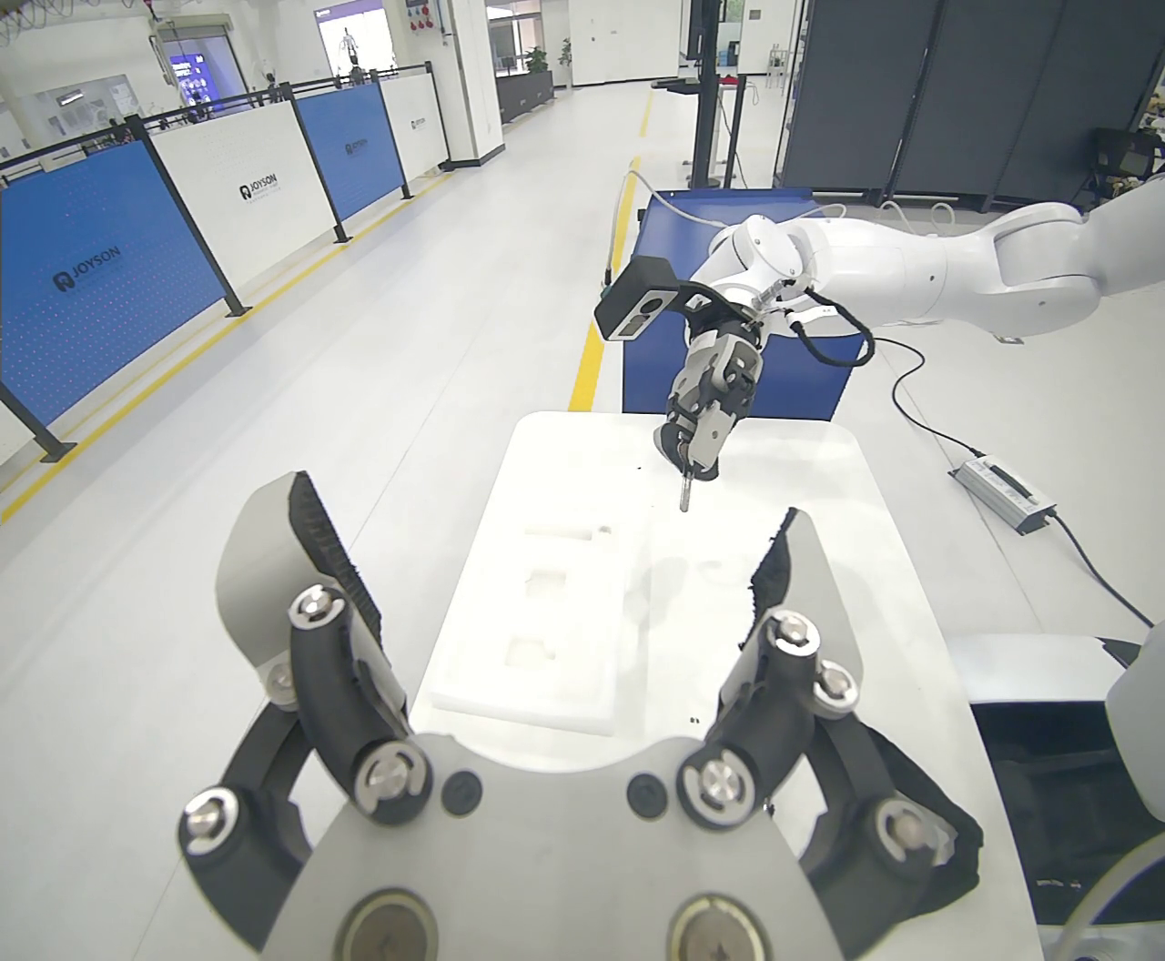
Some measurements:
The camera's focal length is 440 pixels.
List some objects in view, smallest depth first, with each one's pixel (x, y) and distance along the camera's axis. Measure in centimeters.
- blue partition panel: [793, 384], 78.8 cm
- silver power adapter: [1022, 506], 123.1 cm
- white partition panel: [249, 181], 289.9 cm
- blue partition panel: [349, 134], 381.2 cm
- white partition panel: [411, 105], 460.9 cm
- green potted plant: [537, 62], 584.0 cm

